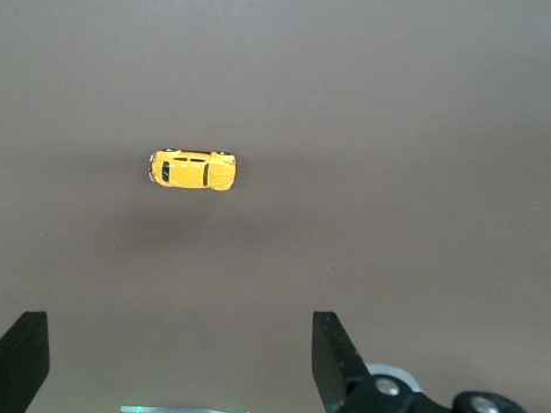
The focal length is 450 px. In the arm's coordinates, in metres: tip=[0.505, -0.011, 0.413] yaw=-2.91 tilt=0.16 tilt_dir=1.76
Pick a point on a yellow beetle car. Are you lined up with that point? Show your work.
Yellow beetle car: pixel (174, 168)
Going straight down, the gripper lands at: (203, 118)
Error right in the image ≈ -0.037 m
Error up in the image ≈ -0.056 m
Image right, in the arm's axes = (cos(yaw), sin(yaw)) = (cos(-2.91), sin(-2.91)) = (-0.973, -0.230)
Image up, in the arm's axes = (-sin(yaw), cos(yaw)) = (0.230, -0.973)
Move = error right × image right + error up × image up = -0.037 × (-0.973, -0.230) + (-0.056) × (0.230, -0.973) = (0.023, 0.063) m
New position = tip + move = (0.505, -0.011) + (0.023, 0.063) = (0.528, 0.052) m
Distance to move = √(0.023² + 0.063²) = 0.067 m
Lined up (within 0.02 m)? 0.067 ≥ 0.02, so no
